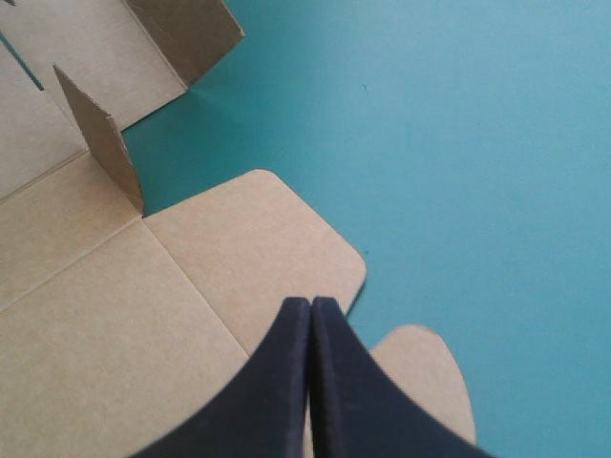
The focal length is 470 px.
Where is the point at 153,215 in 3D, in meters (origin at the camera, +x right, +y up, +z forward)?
(-0.116, -0.006, 0.363)

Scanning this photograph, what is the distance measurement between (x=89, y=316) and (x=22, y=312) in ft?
0.150

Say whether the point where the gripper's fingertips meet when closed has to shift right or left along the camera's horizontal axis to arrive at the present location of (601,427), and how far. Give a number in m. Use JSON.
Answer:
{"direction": "right", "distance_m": 0.160}

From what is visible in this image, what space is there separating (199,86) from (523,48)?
304mm

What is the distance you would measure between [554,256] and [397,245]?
102 millimetres

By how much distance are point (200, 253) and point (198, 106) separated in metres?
0.163

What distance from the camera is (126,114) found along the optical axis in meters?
0.431

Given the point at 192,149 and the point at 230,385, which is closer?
the point at 230,385

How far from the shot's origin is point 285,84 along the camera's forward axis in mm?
443

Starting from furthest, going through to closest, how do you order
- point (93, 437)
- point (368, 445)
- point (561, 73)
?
point (561, 73)
point (93, 437)
point (368, 445)

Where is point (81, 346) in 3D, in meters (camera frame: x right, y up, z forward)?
(-0.138, -0.087, 0.295)

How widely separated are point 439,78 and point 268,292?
0.821 feet

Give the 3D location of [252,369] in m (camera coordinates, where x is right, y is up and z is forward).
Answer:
(-0.009, -0.029, 0.084)

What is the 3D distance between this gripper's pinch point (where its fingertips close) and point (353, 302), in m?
0.197

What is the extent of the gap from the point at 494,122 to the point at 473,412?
0.752 feet

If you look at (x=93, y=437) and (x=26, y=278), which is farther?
(x=26, y=278)

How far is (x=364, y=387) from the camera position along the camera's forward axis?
79mm

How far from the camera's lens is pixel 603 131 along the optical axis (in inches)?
14.71

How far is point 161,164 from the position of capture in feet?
1.311

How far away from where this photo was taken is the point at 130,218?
36.0 centimetres

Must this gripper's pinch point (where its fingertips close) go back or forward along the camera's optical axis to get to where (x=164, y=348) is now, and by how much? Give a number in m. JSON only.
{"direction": "forward", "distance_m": 0.170}

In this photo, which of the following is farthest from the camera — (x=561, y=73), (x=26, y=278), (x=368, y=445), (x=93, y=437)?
(x=561, y=73)

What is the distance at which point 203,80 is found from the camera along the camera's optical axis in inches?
18.01

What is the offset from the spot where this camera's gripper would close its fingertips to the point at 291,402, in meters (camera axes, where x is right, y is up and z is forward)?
(-0.003, 0.002, -0.049)

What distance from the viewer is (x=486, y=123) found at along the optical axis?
1.277ft

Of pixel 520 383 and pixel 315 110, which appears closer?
pixel 520 383

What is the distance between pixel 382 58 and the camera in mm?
448
